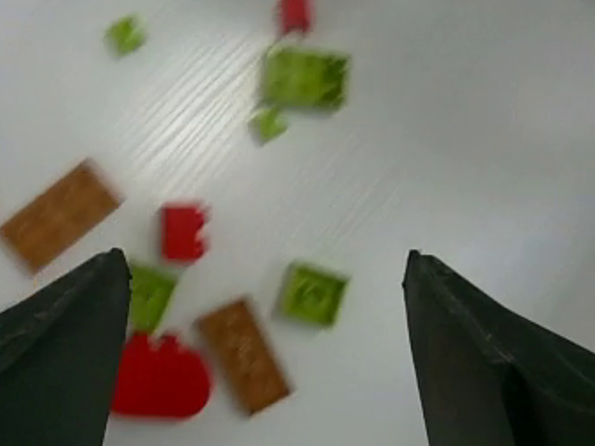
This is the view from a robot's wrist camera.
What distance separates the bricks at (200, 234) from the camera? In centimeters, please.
40.3 cm or so.
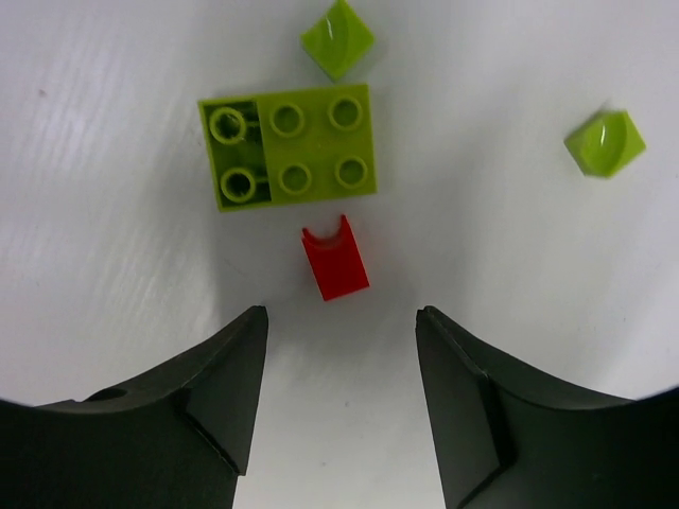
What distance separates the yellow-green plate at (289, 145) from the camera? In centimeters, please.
11.6 cm or so.
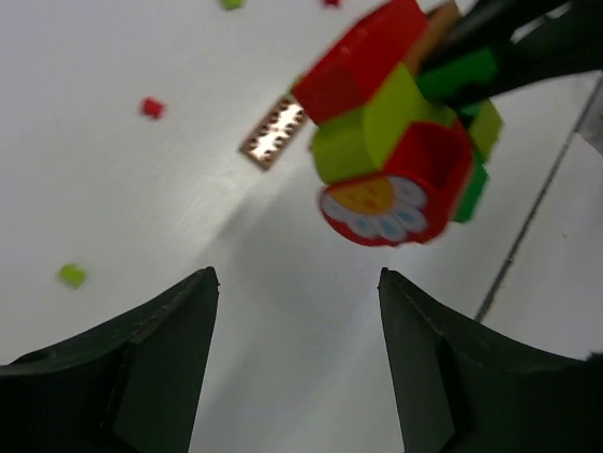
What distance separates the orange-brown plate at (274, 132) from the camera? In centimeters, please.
36.9 cm or so.
